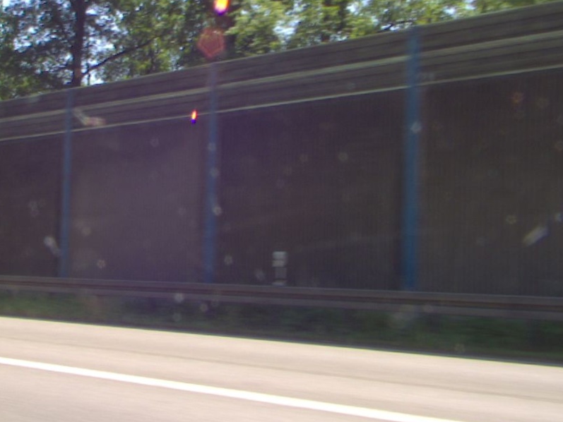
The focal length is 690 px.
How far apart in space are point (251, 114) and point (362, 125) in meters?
2.27

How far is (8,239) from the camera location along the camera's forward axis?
16490 millimetres

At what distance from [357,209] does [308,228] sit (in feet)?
3.23

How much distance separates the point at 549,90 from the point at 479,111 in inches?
39.1

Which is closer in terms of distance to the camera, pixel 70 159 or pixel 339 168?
pixel 339 168

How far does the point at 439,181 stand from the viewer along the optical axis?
12.1 meters

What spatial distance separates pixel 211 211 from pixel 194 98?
233 cm

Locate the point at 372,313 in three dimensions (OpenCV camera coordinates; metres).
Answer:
(1.45, 1.64, 11.89)

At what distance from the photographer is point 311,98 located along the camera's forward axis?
13314mm

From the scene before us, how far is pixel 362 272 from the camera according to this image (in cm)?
1256

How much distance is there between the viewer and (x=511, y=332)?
1037cm

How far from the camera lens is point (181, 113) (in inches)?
572

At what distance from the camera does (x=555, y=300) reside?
11.2 m

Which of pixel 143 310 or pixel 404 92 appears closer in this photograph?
pixel 404 92

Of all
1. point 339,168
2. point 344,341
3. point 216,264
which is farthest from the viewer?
point 216,264

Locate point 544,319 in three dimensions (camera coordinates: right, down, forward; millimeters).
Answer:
(3436, 1402, 10010)

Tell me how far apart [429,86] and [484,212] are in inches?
87.8

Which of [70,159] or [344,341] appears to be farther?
[70,159]

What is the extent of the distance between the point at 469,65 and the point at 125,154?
23.4 ft

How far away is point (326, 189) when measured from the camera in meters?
13.0

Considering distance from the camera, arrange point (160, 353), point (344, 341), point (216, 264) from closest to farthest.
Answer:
point (160, 353)
point (344, 341)
point (216, 264)

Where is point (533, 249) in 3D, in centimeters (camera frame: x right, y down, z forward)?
(375, 58, 1144)

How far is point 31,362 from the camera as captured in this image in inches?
326
